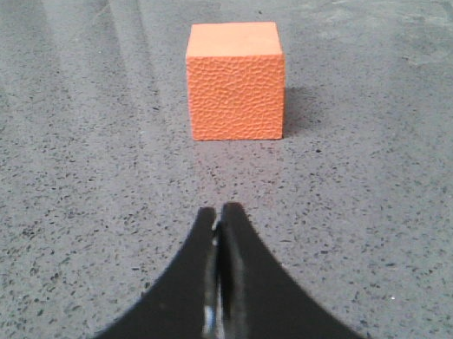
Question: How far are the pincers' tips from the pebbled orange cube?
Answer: Approx. 154 millimetres.

